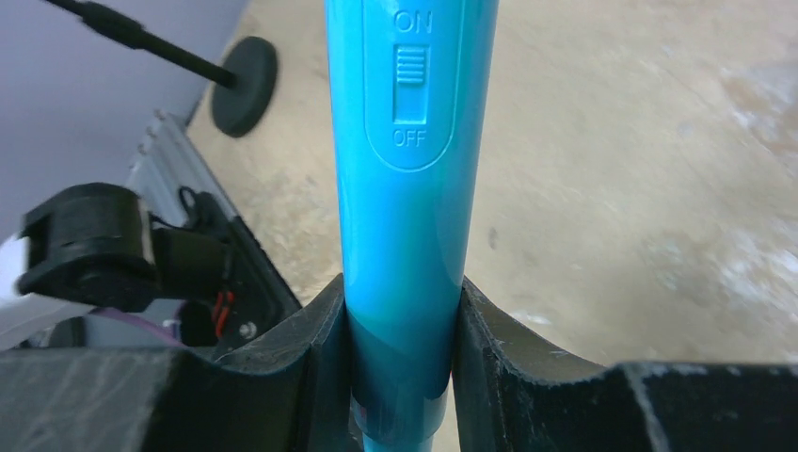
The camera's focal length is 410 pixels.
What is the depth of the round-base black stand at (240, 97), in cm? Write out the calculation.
Real size ≈ 10.5 cm
Edges: (226, 134), (263, 39)
Size in the image = sqrt((263 - 226)^2 + (134 - 39)^2) = 102 px
Depth = focal length * real size / size in the image = 410 * 10.5 / 102 = 42.2 cm
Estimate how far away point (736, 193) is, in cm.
17.6
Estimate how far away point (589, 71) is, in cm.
22.3
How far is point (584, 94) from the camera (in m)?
0.222
